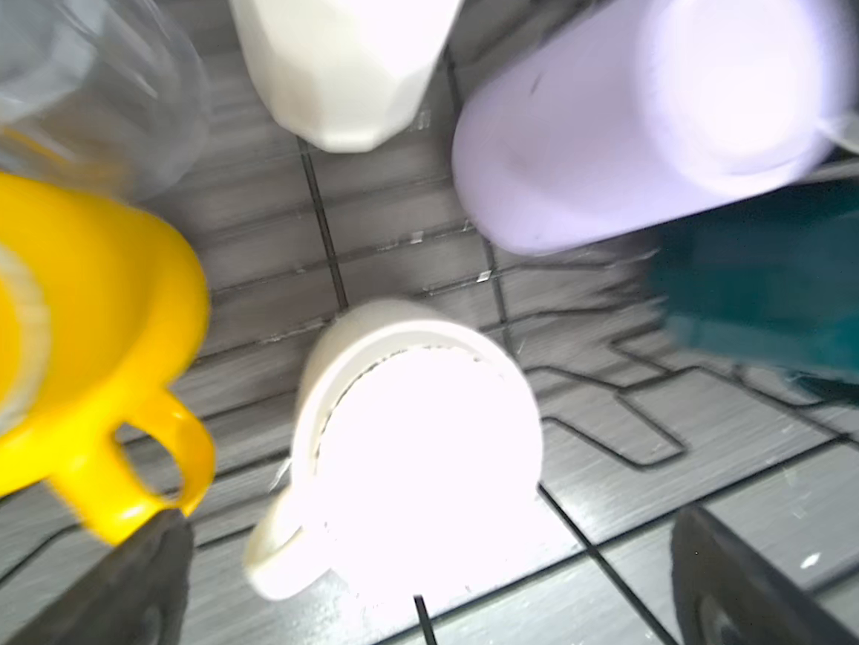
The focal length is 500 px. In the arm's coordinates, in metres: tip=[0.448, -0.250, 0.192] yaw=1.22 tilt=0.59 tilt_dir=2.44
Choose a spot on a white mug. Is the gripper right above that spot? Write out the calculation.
White mug: pixel (415, 455)
Where the gripper would land: (381, 455)
Gap right in the image ≈ 0.010 m
Gap up in the image ≈ -0.002 m
Image right, in the arm's axes = (cos(yaw), sin(yaw)) = (cos(1.22), sin(1.22)) = (0.344, 0.939)
Image up, in the arm's axes = (-sin(yaw), cos(yaw)) = (-0.939, 0.344)
Move = gap right × image right + gap up × image up = 0.010 × (0.344, 0.939) + (-0.002) × (-0.939, 0.344) = (0.005, 0.009) m
New position = tip + move = (0.448, -0.250) + (0.005, 0.009) = (0.453, -0.241) m
Length of the move = √(0.005² + 0.009²) = 0.010 m
Lined up (within 0.02 m)? 0.010 < 0.02, so yes
